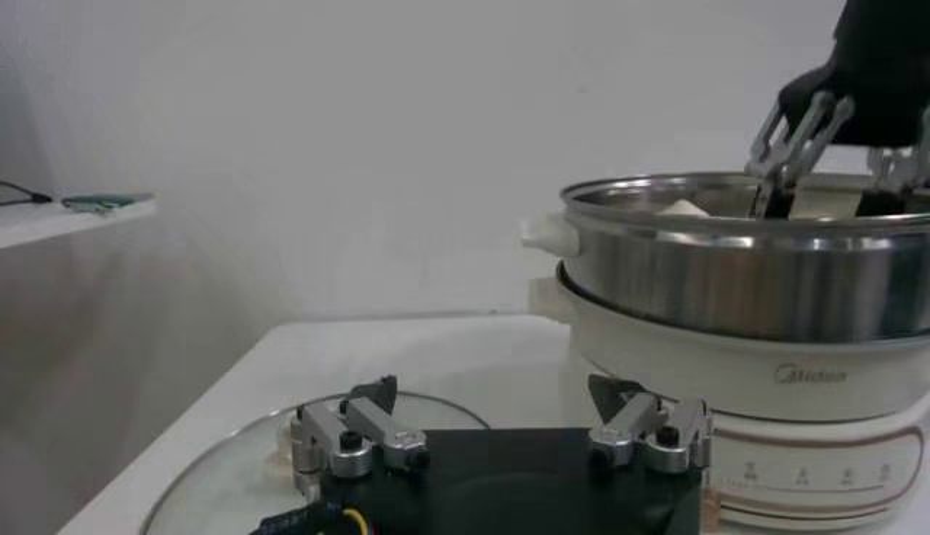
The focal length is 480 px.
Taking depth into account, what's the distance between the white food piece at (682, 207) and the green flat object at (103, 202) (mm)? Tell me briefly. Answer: Straight line: 635 mm.
